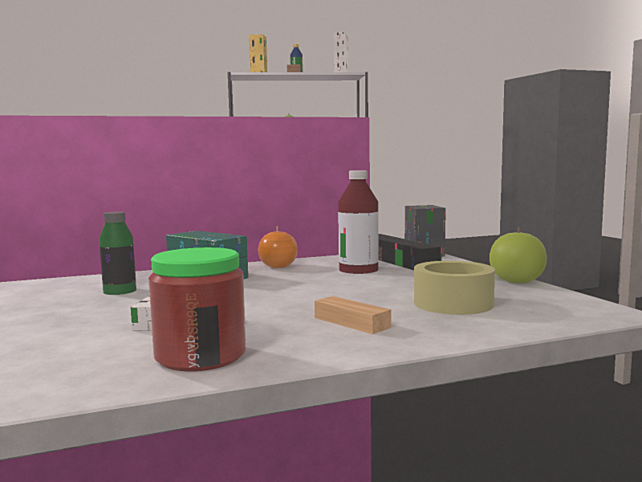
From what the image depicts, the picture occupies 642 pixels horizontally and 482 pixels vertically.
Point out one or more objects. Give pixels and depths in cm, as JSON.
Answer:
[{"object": "jar", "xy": [197, 308], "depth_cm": 51.7}, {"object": "box", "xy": [425, 225], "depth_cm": 107.5}, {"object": "block", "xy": [353, 314], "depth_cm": 64.9}]

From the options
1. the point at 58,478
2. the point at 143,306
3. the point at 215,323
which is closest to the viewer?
the point at 215,323

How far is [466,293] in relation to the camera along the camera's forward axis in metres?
0.697

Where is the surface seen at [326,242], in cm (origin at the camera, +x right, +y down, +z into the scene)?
(1.3, 0.3, 144.2)

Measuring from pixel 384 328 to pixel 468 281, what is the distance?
128mm

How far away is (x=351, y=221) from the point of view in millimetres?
939

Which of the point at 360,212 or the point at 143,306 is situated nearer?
the point at 143,306

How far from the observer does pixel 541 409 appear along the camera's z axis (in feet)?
6.829

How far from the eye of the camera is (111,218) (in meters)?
0.825

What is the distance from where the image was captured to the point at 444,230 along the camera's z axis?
3.551 ft

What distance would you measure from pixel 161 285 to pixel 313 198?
0.915 meters

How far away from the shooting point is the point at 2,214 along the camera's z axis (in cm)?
118.9

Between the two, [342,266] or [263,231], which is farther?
[263,231]

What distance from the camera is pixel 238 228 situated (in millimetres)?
1362

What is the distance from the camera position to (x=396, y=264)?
1014 mm

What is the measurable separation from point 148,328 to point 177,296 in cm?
16.5

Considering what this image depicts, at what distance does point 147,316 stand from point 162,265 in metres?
0.158

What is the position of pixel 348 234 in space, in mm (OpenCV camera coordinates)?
(46, -11, 944)
